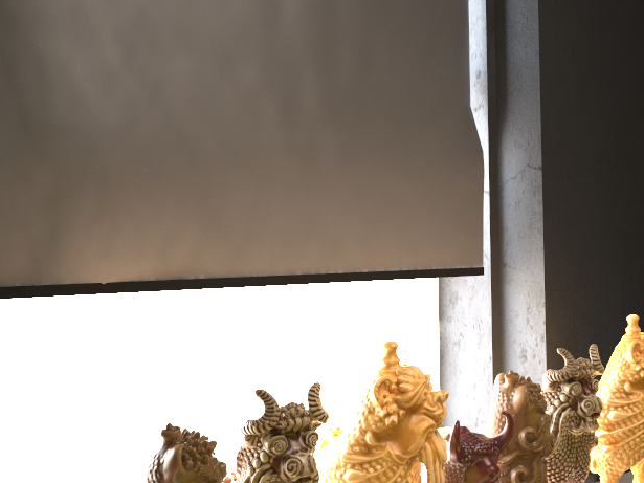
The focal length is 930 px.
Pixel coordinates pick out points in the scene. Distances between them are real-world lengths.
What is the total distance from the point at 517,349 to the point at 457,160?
2.41ft

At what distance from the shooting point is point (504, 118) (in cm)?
346

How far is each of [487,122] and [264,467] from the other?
5.97 ft

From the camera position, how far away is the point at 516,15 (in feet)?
11.2

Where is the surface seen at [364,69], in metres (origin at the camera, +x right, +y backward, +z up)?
(0.14, -3.09, 0.58)

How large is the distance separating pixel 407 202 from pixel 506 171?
488mm

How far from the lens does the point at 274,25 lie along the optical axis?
287 centimetres

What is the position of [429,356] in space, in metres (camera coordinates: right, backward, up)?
(0.43, -3.66, -0.45)

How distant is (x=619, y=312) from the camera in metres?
3.60

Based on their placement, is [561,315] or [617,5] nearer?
[561,315]

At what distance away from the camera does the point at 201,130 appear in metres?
2.70

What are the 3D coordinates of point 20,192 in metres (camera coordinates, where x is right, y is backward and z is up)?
(-0.76, -2.40, 0.13)

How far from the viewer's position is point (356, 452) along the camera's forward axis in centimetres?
225

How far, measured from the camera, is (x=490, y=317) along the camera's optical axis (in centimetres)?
346

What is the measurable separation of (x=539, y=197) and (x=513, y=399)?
0.99 metres

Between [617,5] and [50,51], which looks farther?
[617,5]

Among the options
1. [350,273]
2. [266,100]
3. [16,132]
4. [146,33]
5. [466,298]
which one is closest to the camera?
[16,132]

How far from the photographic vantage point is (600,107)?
3542 mm

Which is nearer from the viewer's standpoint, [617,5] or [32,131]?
[32,131]

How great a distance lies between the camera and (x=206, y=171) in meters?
2.71

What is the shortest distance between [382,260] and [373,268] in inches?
2.0

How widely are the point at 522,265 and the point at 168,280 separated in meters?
1.39

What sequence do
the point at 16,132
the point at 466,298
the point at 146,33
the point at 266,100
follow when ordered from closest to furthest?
the point at 16,132, the point at 146,33, the point at 266,100, the point at 466,298
